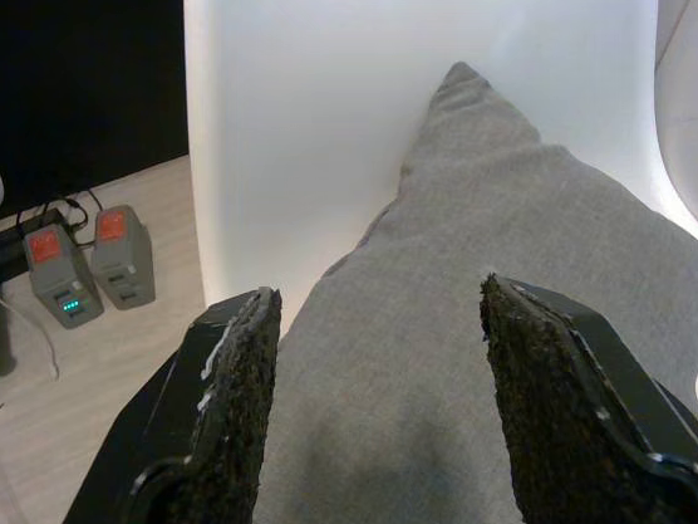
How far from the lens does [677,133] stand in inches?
16.75

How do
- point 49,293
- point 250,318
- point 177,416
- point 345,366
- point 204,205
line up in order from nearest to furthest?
point 177,416, point 250,318, point 345,366, point 204,205, point 49,293

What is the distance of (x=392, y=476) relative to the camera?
0.234 meters

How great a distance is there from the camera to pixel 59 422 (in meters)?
0.798

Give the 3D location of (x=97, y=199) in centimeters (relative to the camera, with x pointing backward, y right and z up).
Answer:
(-102.0, -51.8, 12.8)

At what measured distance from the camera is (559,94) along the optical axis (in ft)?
1.293

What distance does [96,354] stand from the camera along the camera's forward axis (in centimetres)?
85.5

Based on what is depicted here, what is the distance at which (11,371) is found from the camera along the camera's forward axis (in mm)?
840

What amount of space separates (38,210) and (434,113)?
89.8cm

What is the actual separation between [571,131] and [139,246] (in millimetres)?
745

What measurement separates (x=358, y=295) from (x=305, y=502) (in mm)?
113

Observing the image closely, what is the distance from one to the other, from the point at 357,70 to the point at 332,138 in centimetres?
4.8

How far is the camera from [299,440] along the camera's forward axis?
0.819 feet

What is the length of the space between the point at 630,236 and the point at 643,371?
27.9cm

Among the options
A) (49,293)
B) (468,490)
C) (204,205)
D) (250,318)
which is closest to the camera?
(250,318)

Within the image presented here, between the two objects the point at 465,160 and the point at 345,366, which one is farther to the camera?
the point at 465,160

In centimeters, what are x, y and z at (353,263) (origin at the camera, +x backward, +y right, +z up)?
(-32.1, 0.2, -0.1)

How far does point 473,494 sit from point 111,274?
766 millimetres

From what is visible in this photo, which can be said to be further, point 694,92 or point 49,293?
point 49,293

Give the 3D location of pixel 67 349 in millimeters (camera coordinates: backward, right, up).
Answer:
(-859, -486, -152)

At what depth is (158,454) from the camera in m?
0.061

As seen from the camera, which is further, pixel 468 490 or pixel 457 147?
pixel 457 147

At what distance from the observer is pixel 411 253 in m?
0.301
